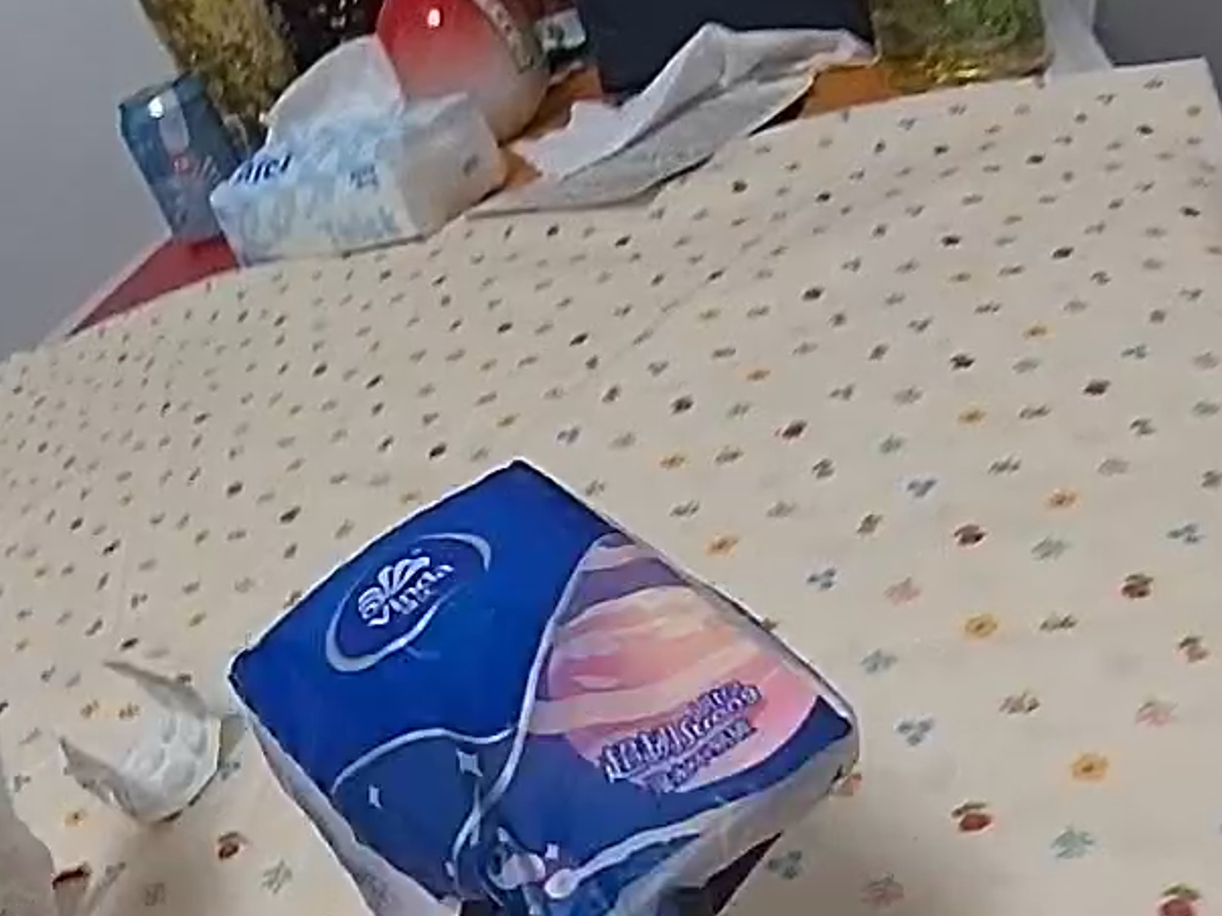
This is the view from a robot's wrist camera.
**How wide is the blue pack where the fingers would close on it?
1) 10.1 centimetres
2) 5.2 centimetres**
2

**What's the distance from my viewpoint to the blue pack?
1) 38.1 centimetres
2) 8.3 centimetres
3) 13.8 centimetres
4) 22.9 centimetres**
3

